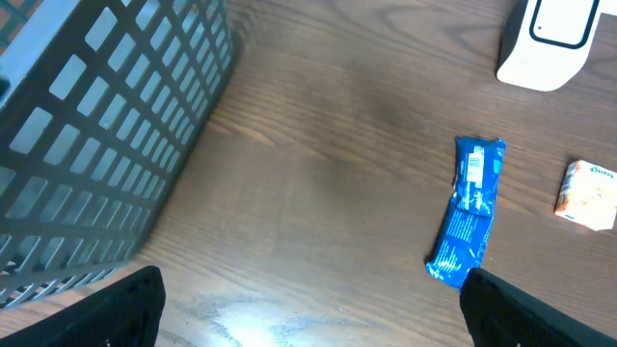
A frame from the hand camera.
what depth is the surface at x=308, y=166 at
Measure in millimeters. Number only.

414

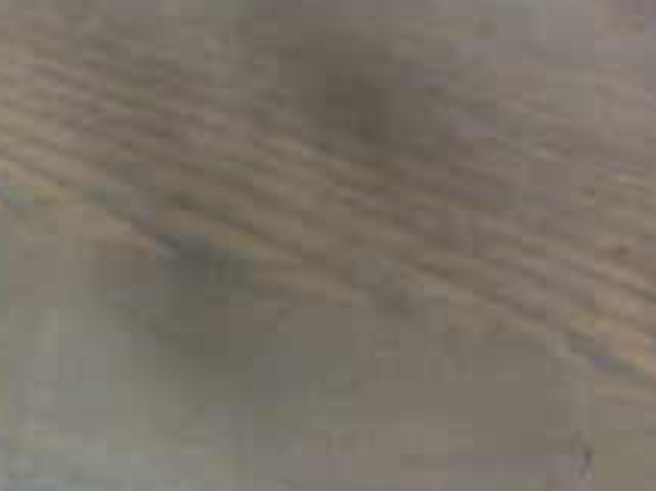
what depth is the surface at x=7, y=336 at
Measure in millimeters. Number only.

389

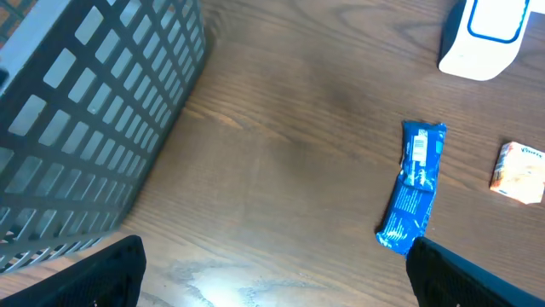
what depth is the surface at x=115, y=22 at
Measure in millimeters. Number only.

208

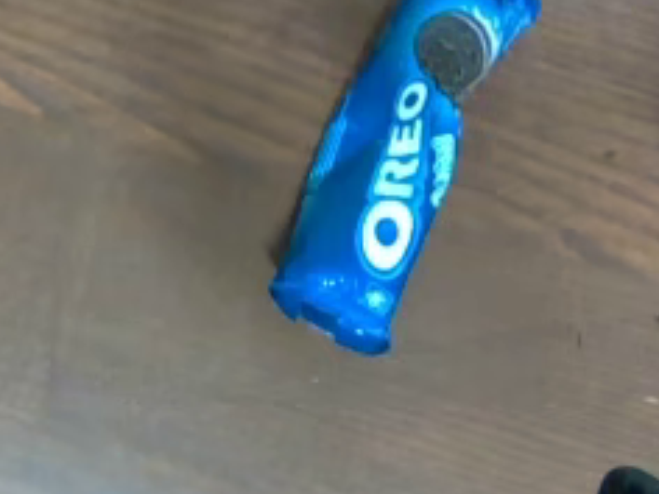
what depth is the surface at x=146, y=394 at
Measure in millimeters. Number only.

386

